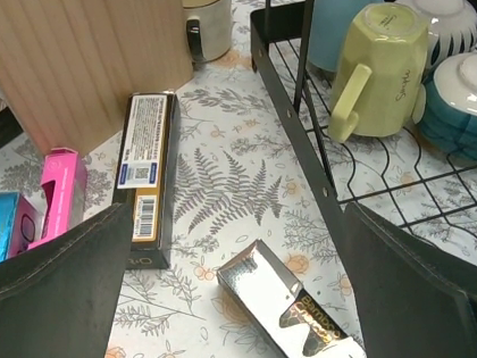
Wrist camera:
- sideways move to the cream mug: Left: 4 centimetres.
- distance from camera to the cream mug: 49 centimetres.
